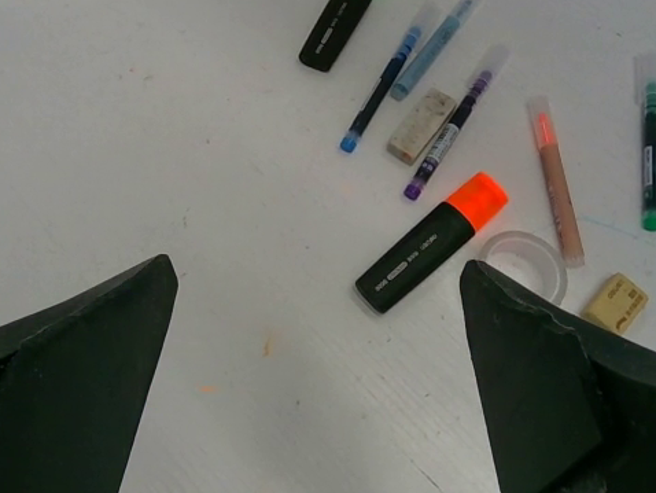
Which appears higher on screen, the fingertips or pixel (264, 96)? pixel (264, 96)
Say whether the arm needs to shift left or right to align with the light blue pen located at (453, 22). right
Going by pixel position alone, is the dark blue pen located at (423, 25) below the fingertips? no
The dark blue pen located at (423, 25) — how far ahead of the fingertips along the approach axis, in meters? 0.273m
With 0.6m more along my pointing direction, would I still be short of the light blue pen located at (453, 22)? no
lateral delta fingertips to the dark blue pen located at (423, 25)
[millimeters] 66mm right
